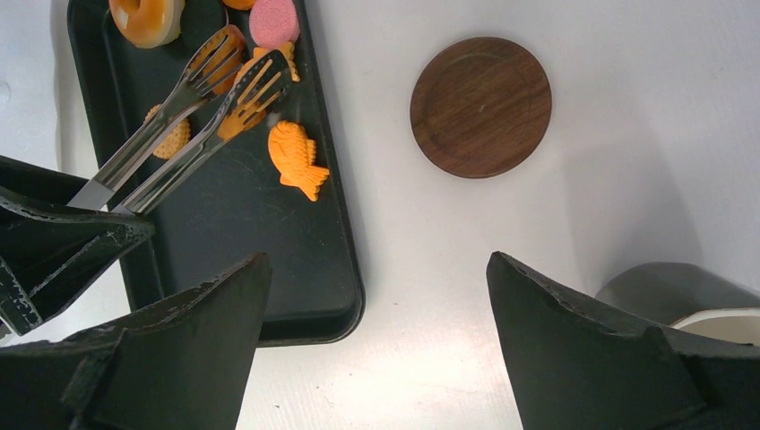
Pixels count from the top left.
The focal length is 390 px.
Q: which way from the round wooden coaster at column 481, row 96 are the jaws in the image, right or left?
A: left
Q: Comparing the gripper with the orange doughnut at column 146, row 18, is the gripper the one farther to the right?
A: Yes
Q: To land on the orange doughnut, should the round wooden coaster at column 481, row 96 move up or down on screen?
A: up
